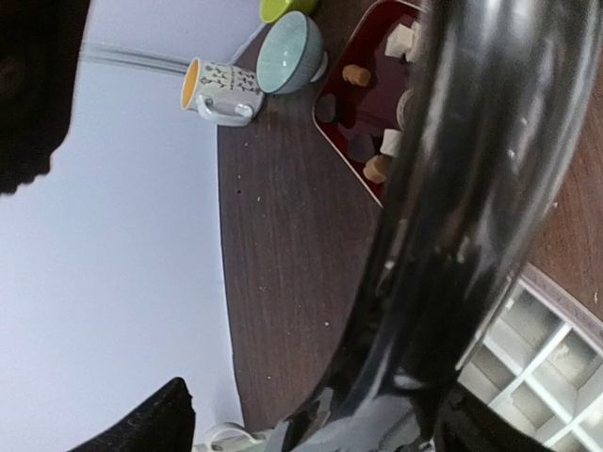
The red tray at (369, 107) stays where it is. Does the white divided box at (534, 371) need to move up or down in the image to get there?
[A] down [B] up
[B] up

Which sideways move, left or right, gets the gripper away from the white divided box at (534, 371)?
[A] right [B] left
[B] left

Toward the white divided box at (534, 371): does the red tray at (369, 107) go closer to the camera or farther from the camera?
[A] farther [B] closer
[B] closer

